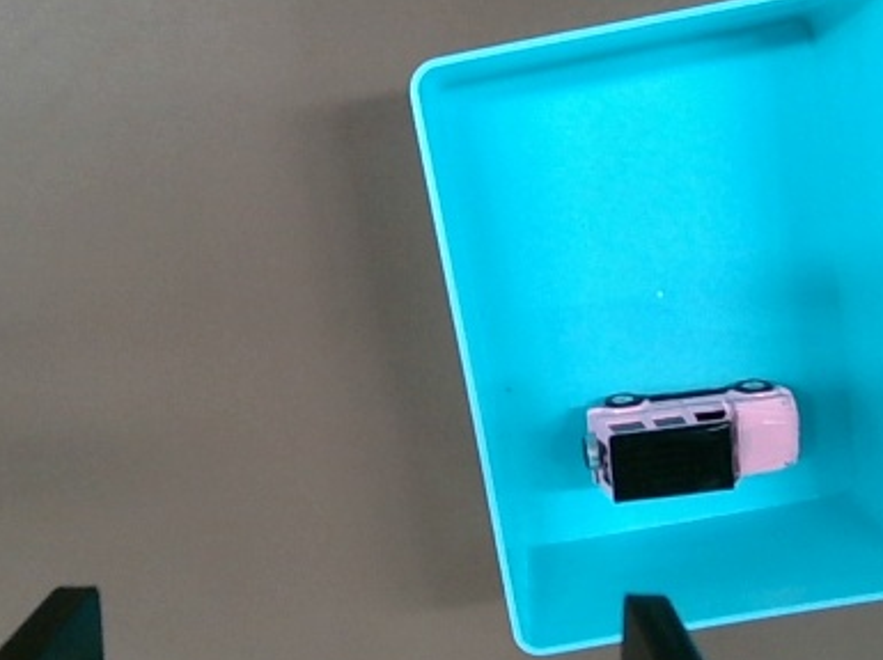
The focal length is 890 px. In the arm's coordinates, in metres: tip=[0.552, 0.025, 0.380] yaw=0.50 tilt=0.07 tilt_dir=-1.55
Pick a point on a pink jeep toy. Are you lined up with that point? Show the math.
Pink jeep toy: pixel (663, 445)
Spot straight below the gripper: (424, 275)
Error right in the picture ≈ 0.134 m
Error up in the picture ≈ -0.089 m
Picture right, in the arm's axes = (cos(yaw), sin(yaw)) = (cos(0.50), sin(0.50)) = (0.878, 0.479)
Picture up, in the arm's axes = (-sin(yaw), cos(yaw)) = (-0.479, 0.878)
Move = error right * picture right + error up * picture up = 0.134 * (0.878, 0.479) + (-0.089) * (-0.479, 0.878) = (0.160, -0.014) m
Target = tip + move = (0.552, 0.025) + (0.160, -0.014) = (0.712, 0.011) m
Length of the move = sqrt(0.160^2 + (-0.014)^2) = 0.161 m
Lined up (within 0.02 m)? 0.161 >= 0.02, so no
